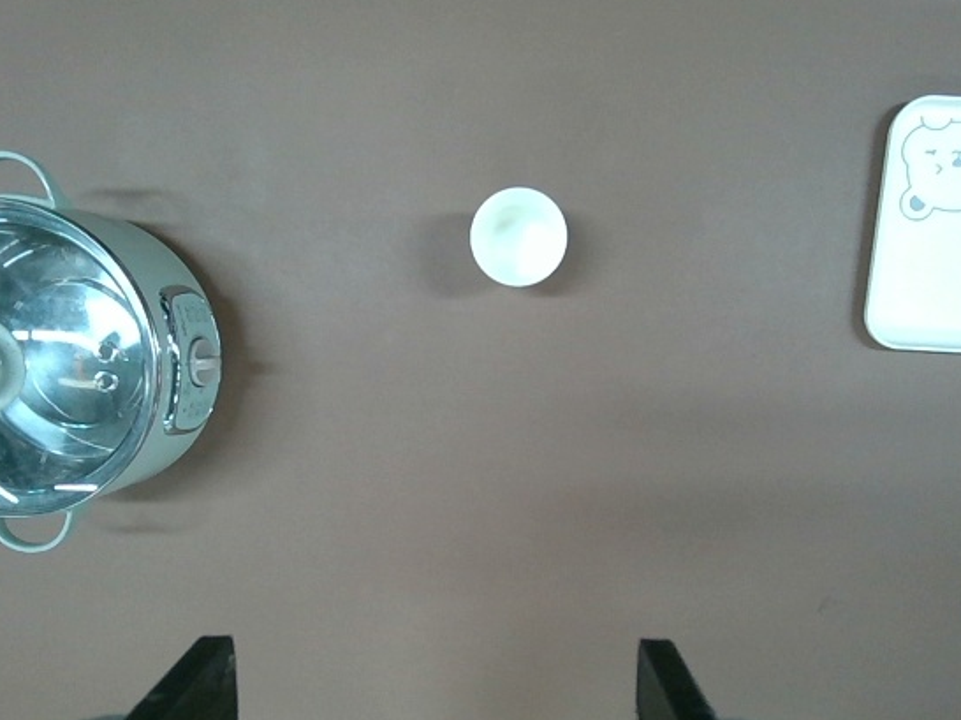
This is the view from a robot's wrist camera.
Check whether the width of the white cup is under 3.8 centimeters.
no

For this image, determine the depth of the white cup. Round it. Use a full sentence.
The photo places the white cup at a depth of 58 centimeters.

